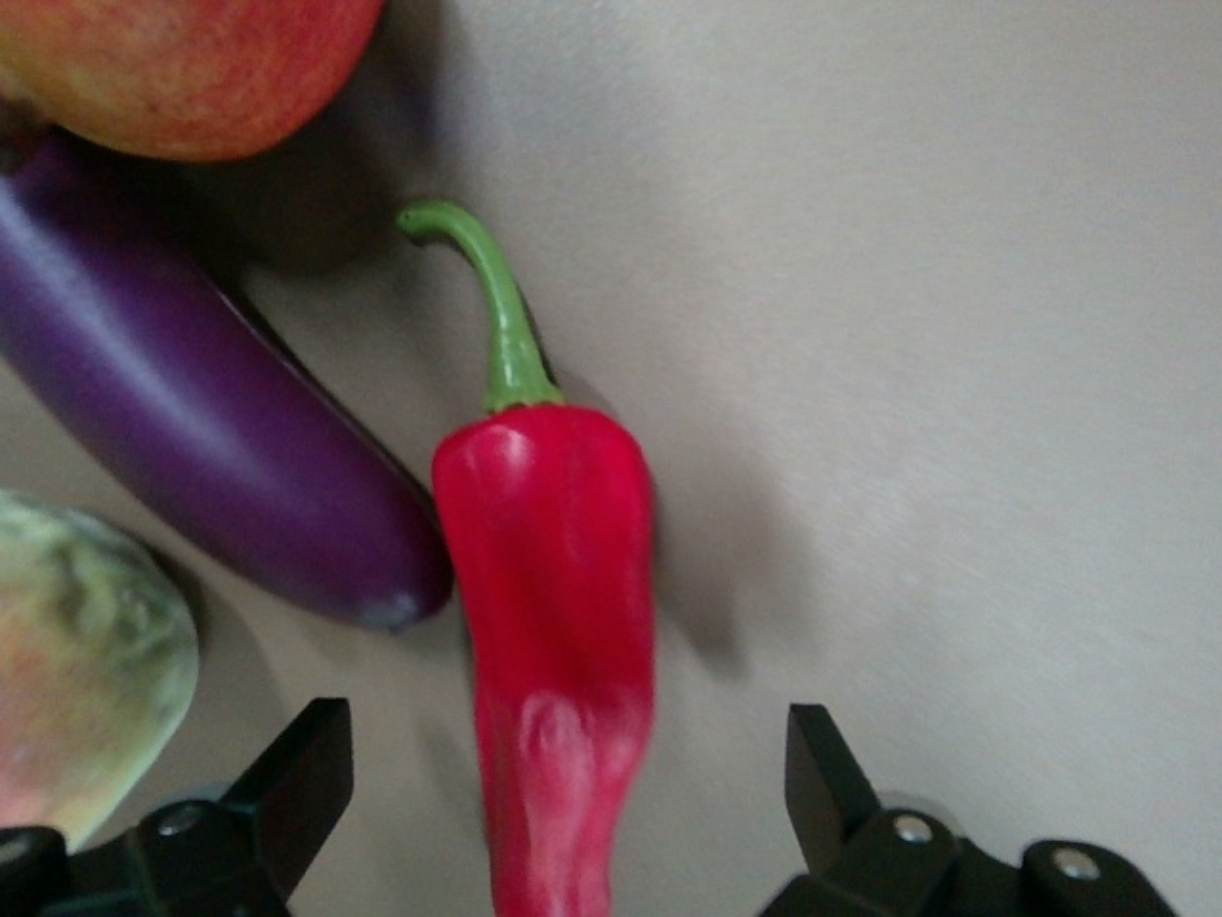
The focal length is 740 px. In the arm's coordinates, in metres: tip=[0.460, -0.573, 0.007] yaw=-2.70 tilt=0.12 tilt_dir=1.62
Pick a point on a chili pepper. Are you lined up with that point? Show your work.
Chili pepper: pixel (541, 486)
Going straight down, the gripper lands at: (570, 746)
Error right in the image ≈ -0.001 m
Error up in the image ≈ 0.063 m
Image right, in the arm's axes = (cos(yaw), sin(yaw)) = (cos(-2.70), sin(-2.70)) = (-0.904, -0.427)
Image up, in the arm's axes = (-sin(yaw), cos(yaw)) = (0.427, -0.904)
Move = error right · image right + error up · image up = -0.001 · (-0.904, -0.427) + 0.063 · (0.427, -0.904) = (0.028, -0.057) m
Goal = tip + move = (0.460, -0.573) + (0.028, -0.057) = (0.488, -0.630) m
Distance to move = √(0.028² + (-0.057)²) = 0.064 m
Lined up (within 0.02 m)? 0.064 ≥ 0.02, so no
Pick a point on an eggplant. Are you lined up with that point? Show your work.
Eggplant: pixel (193, 405)
Going straight down, the gripper lands at: (570, 746)
Error right in the image ≈ -0.065 m
Error up in the image ≈ 0.078 m
Image right, in the arm's axes = (cos(yaw), sin(yaw)) = (cos(-2.70), sin(-2.70)) = (-0.904, -0.427)
Image up, in the arm's axes = (-sin(yaw), cos(yaw)) = (0.427, -0.904)
Move = error right · image right + error up · image up = -0.065 · (-0.904, -0.427) + 0.078 · (0.427, -0.904) = (0.092, -0.043) m
Goal = tip + move = (0.460, -0.573) + (0.092, -0.043) = (0.552, -0.616) m
Distance to move = √(0.092² + (-0.043)²) = 0.102 m
Lined up (within 0.02 m)? 0.102 ≥ 0.02, so no
